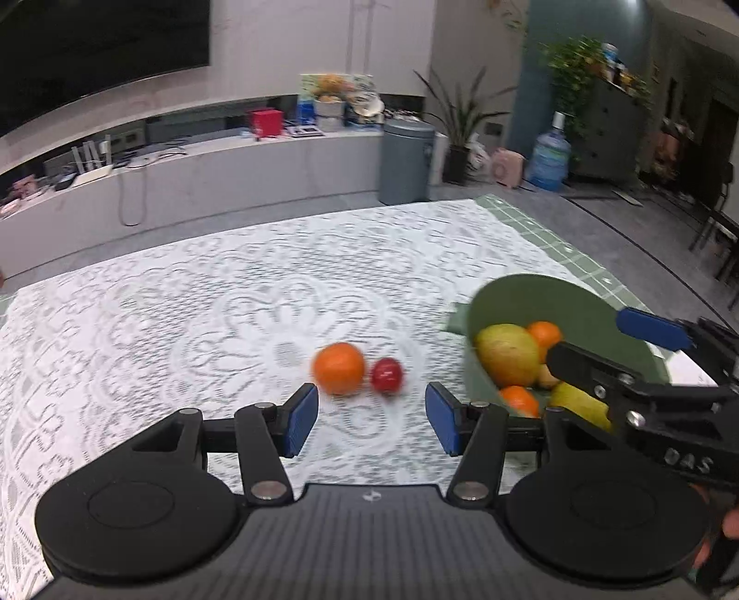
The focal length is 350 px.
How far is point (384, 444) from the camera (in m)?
0.265
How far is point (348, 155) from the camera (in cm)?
154.0
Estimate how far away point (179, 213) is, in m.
1.340
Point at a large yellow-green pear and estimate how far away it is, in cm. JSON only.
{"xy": [505, 353], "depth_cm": 27.4}
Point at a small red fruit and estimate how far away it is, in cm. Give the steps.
Position in the image: (386, 375)
Edges: (385, 394), (389, 357)
Span in pixels = √((389 − 385)² + (394 − 357)²) = 37 px
Physical span ≈ 3.3 cm
Distance from the camera = focal length × physical span ÷ span in pixels = 350 × 3.3 ÷ 37 = 31.2 cm
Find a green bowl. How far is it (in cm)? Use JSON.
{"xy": [545, 295], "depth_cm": 32.6}
